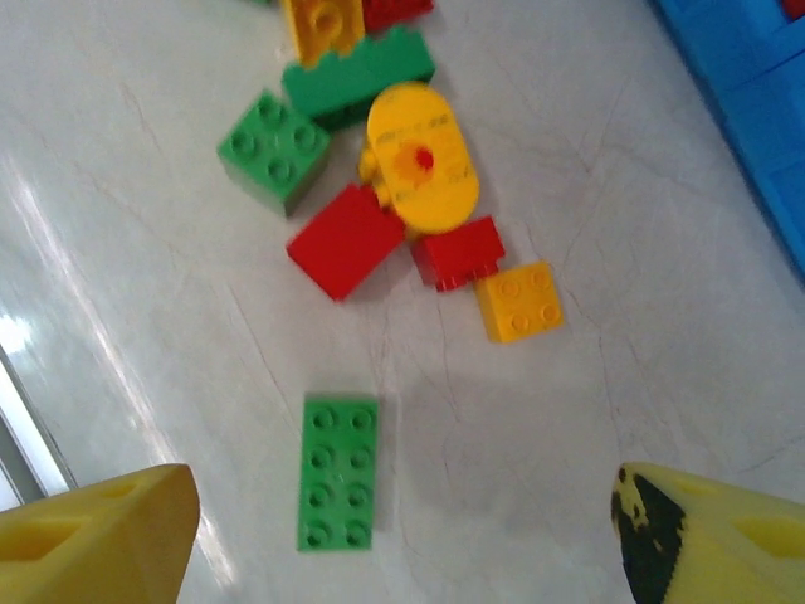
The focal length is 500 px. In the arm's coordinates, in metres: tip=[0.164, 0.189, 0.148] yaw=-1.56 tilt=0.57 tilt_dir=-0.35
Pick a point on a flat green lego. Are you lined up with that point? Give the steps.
Flat green lego: at (337, 472)
Spot straight below the gripper: (341, 407)
Offset right in the picture ≈ -0.002 m
Offset up in the picture ≈ -0.027 m
Picture right, in the arm's axes = (cos(yaw), sin(yaw)) = (cos(-1.56), sin(-1.56)) = (0.011, -1.000)
Picture up, in the arm's axes = (-sin(yaw), cos(yaw)) = (1.000, 0.011)
Move = offset right * picture right + offset up * picture up = -0.002 * (0.011, -1.000) + (-0.027) * (1.000, 0.011) = (-0.027, 0.002) m
Goal = tip + move = (0.164, 0.189) + (-0.027, 0.002) = (0.137, 0.191) m
Length of the move = sqrt((-0.027)^2 + 0.002^2) = 0.027 m
Lined up (within 0.02 m)? 0.027 >= 0.02, so no
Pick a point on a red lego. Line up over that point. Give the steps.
Red lego: at (342, 240)
Spot straight below the gripper: (341, 407)
Offset right in the picture ≈ -0.001 m
Offset up in the picture ≈ 0.068 m
Picture right, in the arm's axes = (cos(yaw), sin(yaw)) = (cos(-1.56), sin(-1.56)) = (0.011, -1.000)
Picture up, in the arm's axes = (-sin(yaw), cos(yaw)) = (1.000, 0.011)
Move = offset right * picture right + offset up * picture up = -0.001 * (0.011, -1.000) + 0.068 * (1.000, 0.011) = (0.068, 0.002) m
Goal = tip + move = (0.164, 0.189) + (0.068, 0.002) = (0.232, 0.191) m
Length of the move = sqrt(0.068^2 + 0.002^2) = 0.068 m
Lined up before moving (within 0.02 m)? 0.068 >= 0.02, so no
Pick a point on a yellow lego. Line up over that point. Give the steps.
Yellow lego: at (518, 303)
Spot straight below the gripper: (341, 407)
Offset right in the picture ≈ 0.079 m
Offset up in the picture ≈ 0.044 m
Picture right, in the arm's axes = (cos(yaw), sin(yaw)) = (cos(-1.56), sin(-1.56)) = (0.011, -1.000)
Picture up, in the arm's axes = (-sin(yaw), cos(yaw)) = (1.000, 0.011)
Move = offset right * picture right + offset up * picture up = 0.079 * (0.011, -1.000) + 0.044 * (1.000, 0.011) = (0.045, -0.079) m
Goal = tip + move = (0.164, 0.189) + (0.045, -0.079) = (0.209, 0.110) m
Length of the move = sqrt(0.045^2 + (-0.079)^2) = 0.091 m
Lined up before moving (within 0.02 m)? 0.091 >= 0.02, so no
